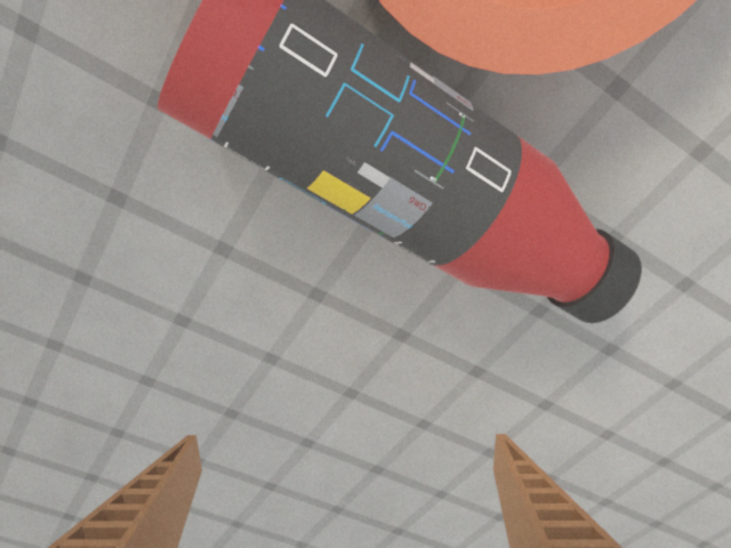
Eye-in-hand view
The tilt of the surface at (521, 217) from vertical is 65 deg.
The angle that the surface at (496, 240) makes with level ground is 3 deg.
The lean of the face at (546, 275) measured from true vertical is 70 deg.
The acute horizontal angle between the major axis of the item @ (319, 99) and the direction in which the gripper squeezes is 35 deg.
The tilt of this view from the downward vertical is 35 deg.
